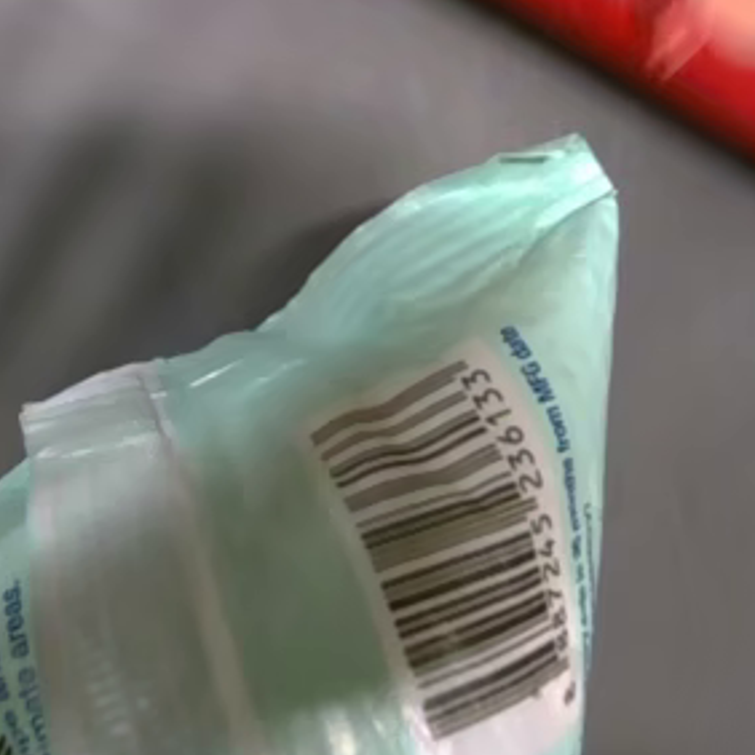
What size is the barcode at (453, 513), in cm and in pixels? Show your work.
True size ≈ 2.4 cm
Edges: (402, 389), (528, 696)
Size in the image = √((528 − 402)² + (696 − 389)²) = 332 px
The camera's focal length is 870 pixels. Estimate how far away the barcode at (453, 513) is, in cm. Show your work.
Depth = focal length × true size ÷ size in the image = 870 × 2.4 ÷ 332 = 6.3 cm
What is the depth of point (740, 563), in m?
0.118
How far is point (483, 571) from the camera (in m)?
0.062
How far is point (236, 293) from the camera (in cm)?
10.5
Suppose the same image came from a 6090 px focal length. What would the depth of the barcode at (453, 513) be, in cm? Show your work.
Depth = focal length × true size ÷ size in the image = 6090 × 2.4 ÷ 332 = 44.0 cm
